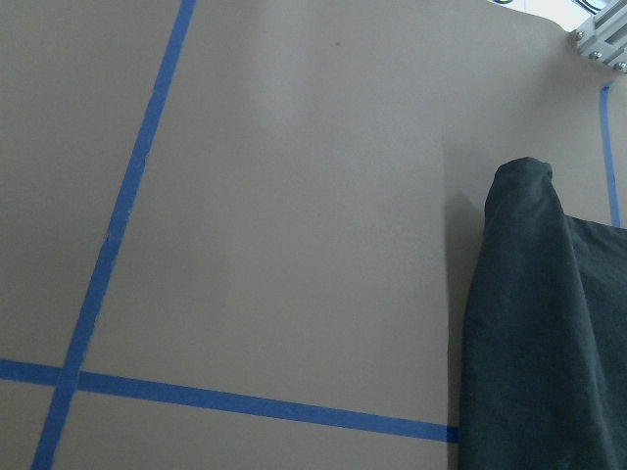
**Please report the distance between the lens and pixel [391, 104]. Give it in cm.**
I'd estimate 37.0 cm.

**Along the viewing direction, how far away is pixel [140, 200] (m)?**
It's roughly 0.285 m from the lens.

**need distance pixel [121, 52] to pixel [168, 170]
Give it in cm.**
roughly 9.4 cm

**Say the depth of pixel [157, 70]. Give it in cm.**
Approximately 31.7 cm.

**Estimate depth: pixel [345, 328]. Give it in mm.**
299 mm.

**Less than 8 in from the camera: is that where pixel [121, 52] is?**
Nope.

